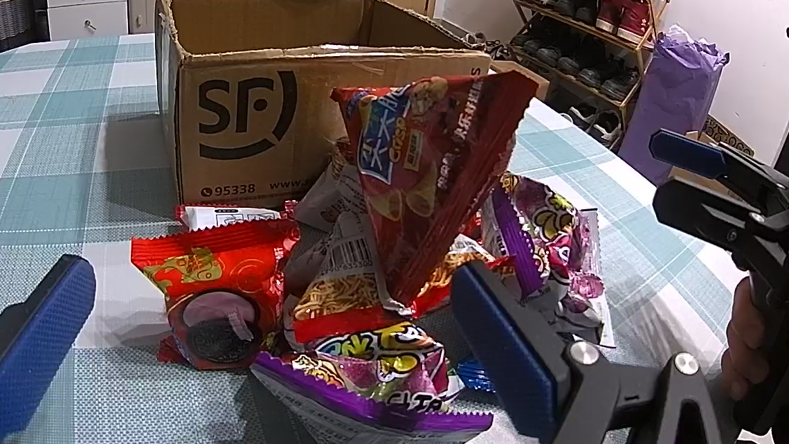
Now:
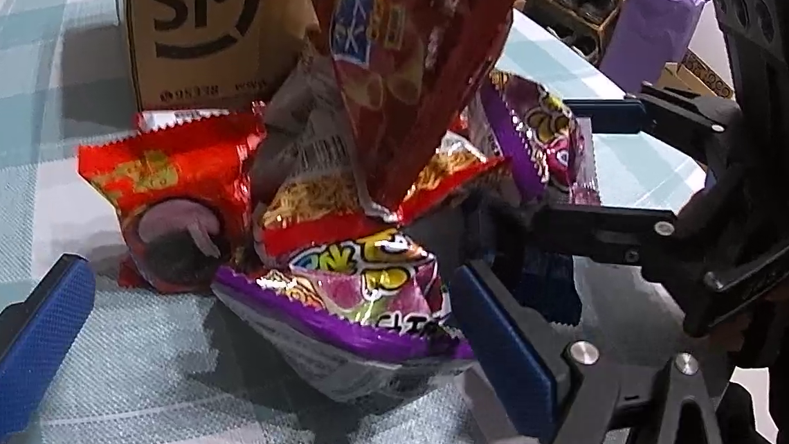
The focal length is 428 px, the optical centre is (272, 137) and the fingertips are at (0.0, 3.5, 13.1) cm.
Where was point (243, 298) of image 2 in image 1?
[276, 376]
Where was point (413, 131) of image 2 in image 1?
[426, 239]
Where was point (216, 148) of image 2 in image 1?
[256, 249]
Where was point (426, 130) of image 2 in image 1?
[438, 237]
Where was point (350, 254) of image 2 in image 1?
[368, 342]
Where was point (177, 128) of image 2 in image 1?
[222, 229]
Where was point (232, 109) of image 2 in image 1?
[268, 208]
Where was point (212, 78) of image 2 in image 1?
[249, 177]
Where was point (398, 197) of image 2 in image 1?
[413, 294]
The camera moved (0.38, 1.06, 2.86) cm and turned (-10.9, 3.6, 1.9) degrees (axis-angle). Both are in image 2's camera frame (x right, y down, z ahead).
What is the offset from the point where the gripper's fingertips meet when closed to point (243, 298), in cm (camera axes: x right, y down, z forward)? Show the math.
In image 1: (276, 376)
Lens distortion: too large to triangulate
Estimated depth ≈ 12.3 cm
Right of the camera ≈ -0.8 cm
Down from the camera ≈ 4.9 cm
From the fingertips = (right, down, depth) - fingertips = (-0.8, 4.9, 12.3) - (0.0, 3.5, 13.1) = (-0.8, 1.4, -0.8) cm
Between the fingers? maybe
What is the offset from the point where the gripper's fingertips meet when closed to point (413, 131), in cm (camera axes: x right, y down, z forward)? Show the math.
In image 1: (426, 239)
Lens distortion: too large to triangulate
Estimated depth ≈ 14.5 cm
Right of the camera ≈ 5.0 cm
Down from the camera ≈ -0.2 cm
From the fingertips = (right, down, depth) - fingertips = (5.0, -0.2, 14.5) - (0.0, 3.5, 13.1) = (5.0, -3.7, 1.4) cm
Between the fingers? no
